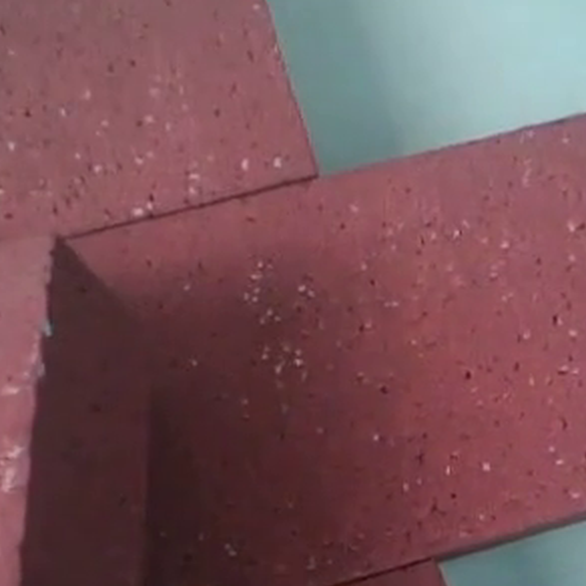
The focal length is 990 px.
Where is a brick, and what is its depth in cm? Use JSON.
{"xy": [440, 354], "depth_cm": 28.4}
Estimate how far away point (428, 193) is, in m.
0.297
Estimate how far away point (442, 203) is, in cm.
29.6
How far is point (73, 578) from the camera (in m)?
0.198
